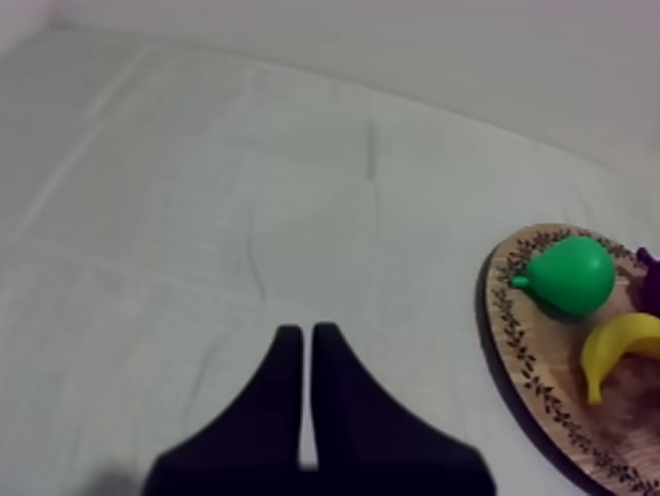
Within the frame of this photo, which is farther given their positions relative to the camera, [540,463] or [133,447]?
[540,463]

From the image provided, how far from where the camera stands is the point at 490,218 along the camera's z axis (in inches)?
19.72

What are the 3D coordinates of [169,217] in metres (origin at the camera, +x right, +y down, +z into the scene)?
(-0.128, -0.025, 0.393)

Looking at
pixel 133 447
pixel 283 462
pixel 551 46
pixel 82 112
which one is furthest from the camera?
pixel 551 46

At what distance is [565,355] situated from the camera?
0.379m

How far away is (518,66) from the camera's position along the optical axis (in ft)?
1.963

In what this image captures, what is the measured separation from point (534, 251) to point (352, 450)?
43.4 centimetres

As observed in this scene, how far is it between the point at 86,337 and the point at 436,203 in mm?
339

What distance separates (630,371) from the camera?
38.0cm

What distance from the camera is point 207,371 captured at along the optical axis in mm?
311

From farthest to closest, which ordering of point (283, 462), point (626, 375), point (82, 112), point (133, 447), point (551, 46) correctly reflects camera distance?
1. point (551, 46)
2. point (82, 112)
3. point (626, 375)
4. point (133, 447)
5. point (283, 462)

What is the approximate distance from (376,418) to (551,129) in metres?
0.674

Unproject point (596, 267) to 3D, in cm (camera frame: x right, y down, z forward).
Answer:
(22.3, 1.5, 38.5)

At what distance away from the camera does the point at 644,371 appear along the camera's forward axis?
38.3 cm

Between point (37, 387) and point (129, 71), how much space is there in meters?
0.396

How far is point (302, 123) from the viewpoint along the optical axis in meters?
0.532

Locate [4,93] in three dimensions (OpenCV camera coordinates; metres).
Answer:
(-0.352, -0.171, 0.455)

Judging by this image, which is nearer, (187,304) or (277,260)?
(187,304)

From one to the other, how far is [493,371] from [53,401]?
30.5 centimetres

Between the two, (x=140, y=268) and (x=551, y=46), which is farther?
(x=551, y=46)

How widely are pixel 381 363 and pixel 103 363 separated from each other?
7.35 inches

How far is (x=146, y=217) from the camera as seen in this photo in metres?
0.387

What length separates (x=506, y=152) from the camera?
24.19 inches
